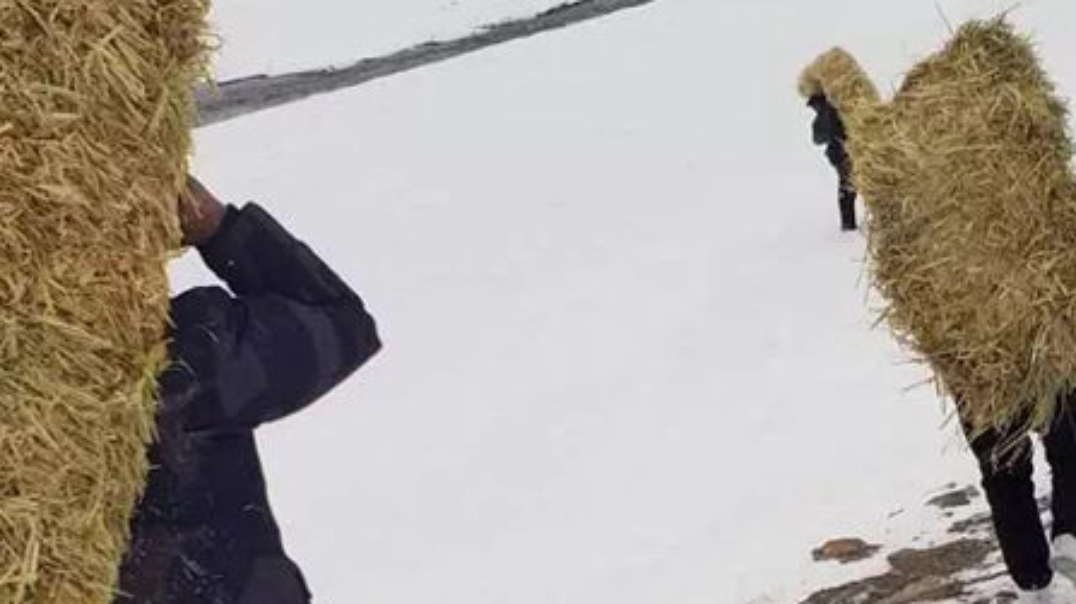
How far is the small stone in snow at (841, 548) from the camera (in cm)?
1008.2
